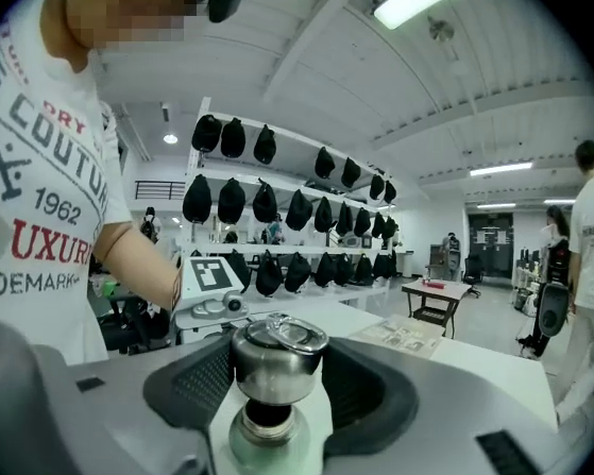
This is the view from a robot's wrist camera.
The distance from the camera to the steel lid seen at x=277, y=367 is 7 cm.
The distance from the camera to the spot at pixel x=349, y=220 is 129 cm.
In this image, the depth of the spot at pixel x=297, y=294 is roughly 111 cm.
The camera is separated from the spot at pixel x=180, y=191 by 547 cm.
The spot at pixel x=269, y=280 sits 88 cm from the camera.
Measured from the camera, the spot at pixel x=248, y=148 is 120 cm away.
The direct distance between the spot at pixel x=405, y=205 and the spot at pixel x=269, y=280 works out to 539 cm.
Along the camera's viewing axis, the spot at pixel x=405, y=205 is 468 cm out.
